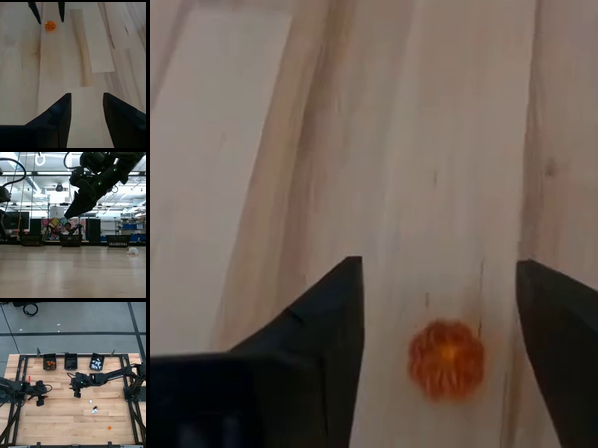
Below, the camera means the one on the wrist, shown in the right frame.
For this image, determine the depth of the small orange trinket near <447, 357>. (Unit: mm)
133 millimeters.
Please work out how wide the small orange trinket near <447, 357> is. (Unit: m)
0.023 meters.
